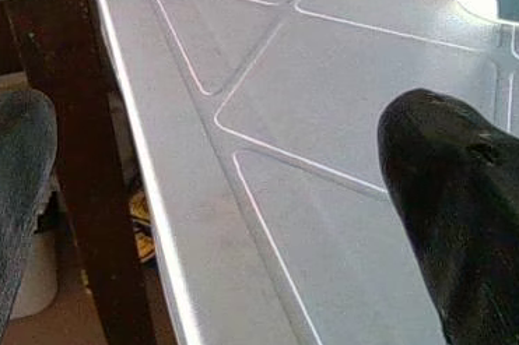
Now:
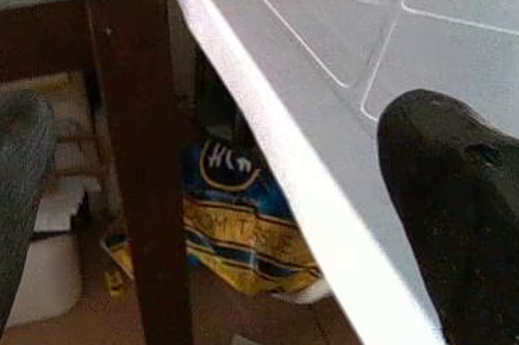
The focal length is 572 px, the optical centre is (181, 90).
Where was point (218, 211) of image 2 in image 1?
hidden
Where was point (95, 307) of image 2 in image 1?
[69, 307]
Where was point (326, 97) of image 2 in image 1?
[186, 105]
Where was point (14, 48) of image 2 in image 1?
out of view
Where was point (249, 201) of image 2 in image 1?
hidden
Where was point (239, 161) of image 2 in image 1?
hidden
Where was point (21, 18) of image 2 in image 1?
out of view
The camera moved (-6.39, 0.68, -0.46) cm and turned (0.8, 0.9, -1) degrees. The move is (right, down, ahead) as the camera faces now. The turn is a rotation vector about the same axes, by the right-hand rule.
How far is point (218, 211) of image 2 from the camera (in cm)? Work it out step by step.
In image 1: hidden, so can't triangulate
Depth ≈ 80.2 cm
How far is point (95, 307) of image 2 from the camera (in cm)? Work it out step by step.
In image 1: (69, 307)
Lens distortion: small
With the camera's turn undone = (69, 307) rotated by (-0.8, -0.9, 1) degrees = (55, 315)
Shift in x = 55 - 95 = -40 px
Pixels from centre = 55 - 181 = -126 px
Depth = (focal length · move right - pixels from centre · move ahead) / shift = (572 · (-6.39) - (-126) · (-0.46)) / (-40) = (-3655.08 - 57.96) / (-40) = -3713.04 / (-40) = 92.8 cm
